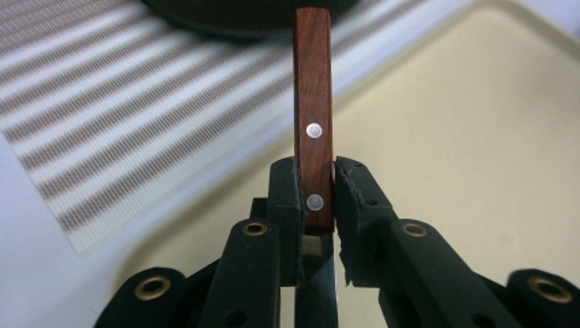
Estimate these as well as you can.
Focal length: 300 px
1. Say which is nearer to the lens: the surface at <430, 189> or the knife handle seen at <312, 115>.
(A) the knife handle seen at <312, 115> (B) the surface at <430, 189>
(A)
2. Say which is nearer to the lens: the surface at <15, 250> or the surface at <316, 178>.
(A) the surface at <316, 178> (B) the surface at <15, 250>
(A)
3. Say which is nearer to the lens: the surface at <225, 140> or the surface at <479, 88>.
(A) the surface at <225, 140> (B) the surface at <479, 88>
(A)
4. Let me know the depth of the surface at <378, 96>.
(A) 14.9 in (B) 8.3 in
(B)
